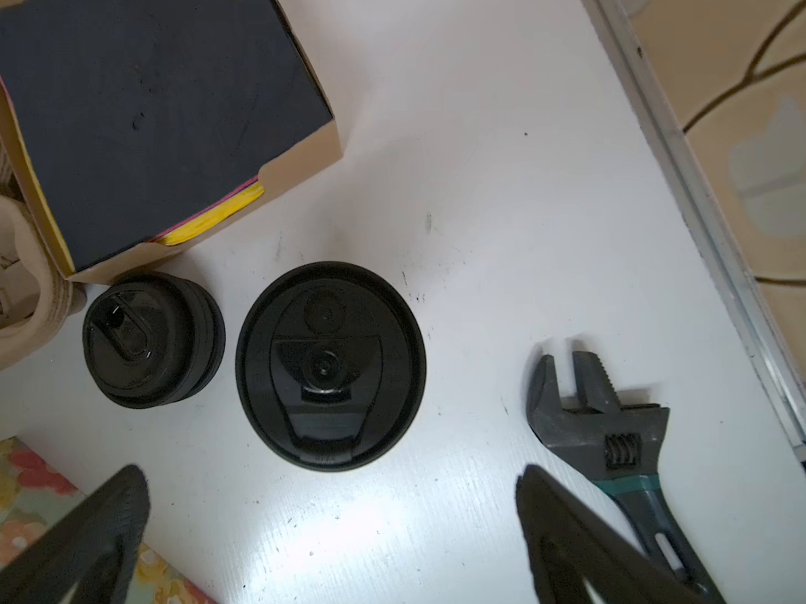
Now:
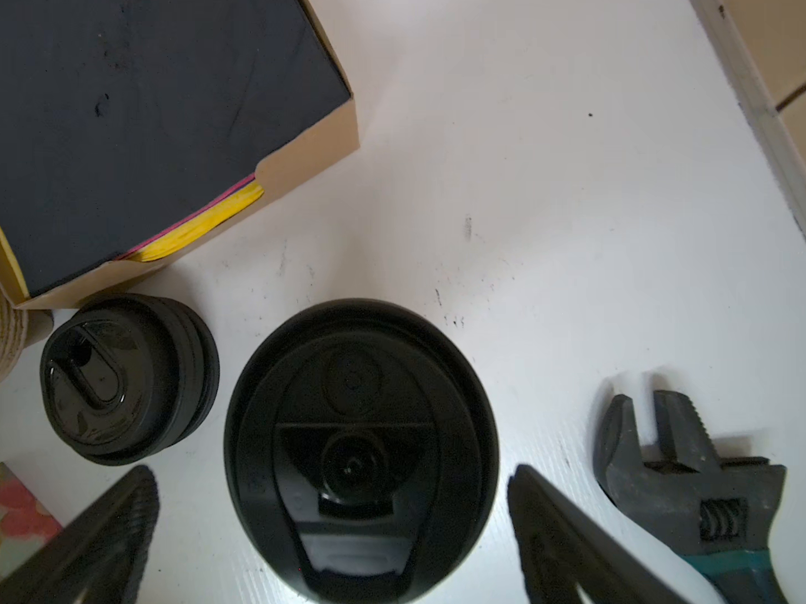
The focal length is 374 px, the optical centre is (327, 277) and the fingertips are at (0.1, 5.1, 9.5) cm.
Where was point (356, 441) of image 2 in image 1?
[326, 351]
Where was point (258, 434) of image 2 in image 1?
[260, 348]
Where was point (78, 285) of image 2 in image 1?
[114, 263]
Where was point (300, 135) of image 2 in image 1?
[294, 146]
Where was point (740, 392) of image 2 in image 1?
[640, 353]
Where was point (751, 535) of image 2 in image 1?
[644, 463]
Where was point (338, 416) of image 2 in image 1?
[314, 334]
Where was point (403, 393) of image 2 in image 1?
[359, 319]
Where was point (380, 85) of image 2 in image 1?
[357, 107]
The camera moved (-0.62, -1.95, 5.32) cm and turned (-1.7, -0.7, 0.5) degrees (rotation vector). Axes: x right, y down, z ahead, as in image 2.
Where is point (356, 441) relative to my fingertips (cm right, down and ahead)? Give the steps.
Match in image 1: (326, 351)
Lens distortion: small
With the camera's turn undone = (326, 351) rotated by (1.7, 0.7, -0.5) degrees = (331, 340)
Shift in y = 340 - 441 = -101 px
Pixels from centre = 340 - 277 = 63 px
Depth = (focal length * move down - pixels from centre * move ahead) / shift = (374 * (-1.95) - 63 * 5.32) / (-101) = (-729.3 - 335.16) / (-101) = -1064.46 / (-101) = 10.5 cm
Right of the camera ~ 0.8 cm
Down from the camera ~ 4.3 cm
From the fingertips = (right, down, depth) - fingertips = (0.8, 4.3, 10.5) - (0.1, 5.1, 9.5) = (0.7, -0.8, 1.0) cm
Between the fingers? maybe
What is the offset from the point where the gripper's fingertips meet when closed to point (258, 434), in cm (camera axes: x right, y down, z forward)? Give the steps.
Match in image 1: (260, 348)
Lens distortion: small
With the camera's turn undone = (260, 348) rotated by (1.7, 0.7, -0.5) degrees = (266, 337)
Shift in y = 337 - 434 = -97 px
Pixels from centre = 337 - 277 = 60 px
Depth = (focal length * move down - pixels from centre * move ahead) / shift = (374 * (-1.95) - 60 * 5.32) / (-97) = (-729.3 - 319.2) / (-97) = -1048.5 / (-97) = 10.8 cm
Right of the camera ~ -2.0 cm
Down from the camera ~ 4.2 cm
From the fingertips = (right, down, depth) - fingertips = (-2.0, 4.2, 10.8) - (0.1, 5.1, 9.5) = (-2.1, -0.9, 1.3) cm
Between the fingers? maybe
